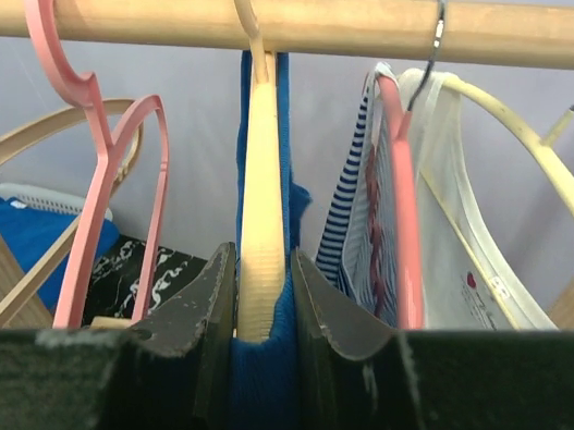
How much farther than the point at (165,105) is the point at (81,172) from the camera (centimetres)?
around 16.2cm
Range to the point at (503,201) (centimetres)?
around 52.2cm
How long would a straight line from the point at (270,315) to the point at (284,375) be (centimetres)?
around 2.1cm
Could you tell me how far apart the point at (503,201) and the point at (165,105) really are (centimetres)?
around 45.2cm
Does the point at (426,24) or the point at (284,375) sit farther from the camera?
the point at (426,24)
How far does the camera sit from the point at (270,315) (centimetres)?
around 12.8cm
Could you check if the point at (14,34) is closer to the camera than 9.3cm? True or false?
false
